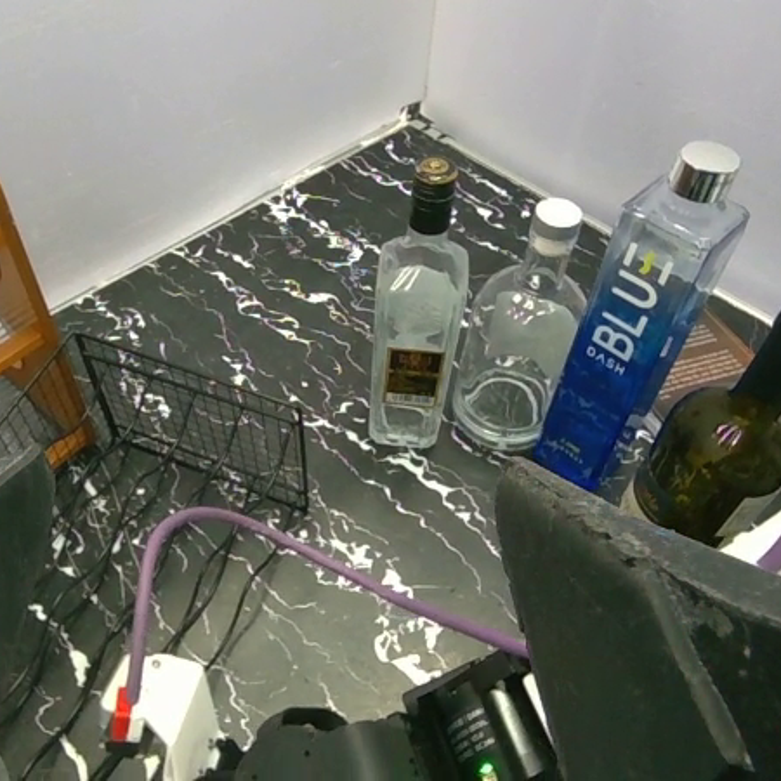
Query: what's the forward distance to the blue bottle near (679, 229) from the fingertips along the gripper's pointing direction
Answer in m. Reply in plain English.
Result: Only counting the approach direction, the blue bottle near (679, 229) is forward of the fingertip plane by 0.27 m.
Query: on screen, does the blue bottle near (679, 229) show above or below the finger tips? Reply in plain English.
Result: In the frame, the blue bottle near (679, 229) is above the finger tips.
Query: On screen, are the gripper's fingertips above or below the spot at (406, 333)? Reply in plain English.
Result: In the picture, the gripper's fingertips are below the spot at (406, 333).
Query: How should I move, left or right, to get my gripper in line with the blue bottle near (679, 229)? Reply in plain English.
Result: To center on the blue bottle near (679, 229), the arm must translate right.
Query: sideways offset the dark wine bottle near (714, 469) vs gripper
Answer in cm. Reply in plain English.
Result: Relative to the jaws, the side-to-side position of the dark wine bottle near (714, 469) is 26 cm right.
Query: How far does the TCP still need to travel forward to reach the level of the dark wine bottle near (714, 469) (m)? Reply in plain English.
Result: To be level with the dark wine bottle near (714, 469), the gripper must still advance 0.16 m.
